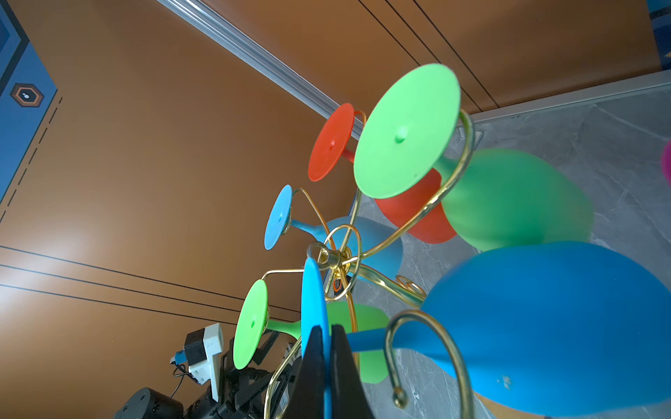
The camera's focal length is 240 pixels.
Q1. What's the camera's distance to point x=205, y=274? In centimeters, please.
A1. 66 cm.

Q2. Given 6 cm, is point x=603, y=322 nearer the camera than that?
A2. no

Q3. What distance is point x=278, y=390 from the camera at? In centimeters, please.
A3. It's about 33 cm away.

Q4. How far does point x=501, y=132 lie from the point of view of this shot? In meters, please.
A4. About 0.45 m.

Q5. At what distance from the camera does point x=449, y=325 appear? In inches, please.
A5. About 4 in from the camera.

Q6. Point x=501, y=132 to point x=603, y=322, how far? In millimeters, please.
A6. Roughly 451 mm.

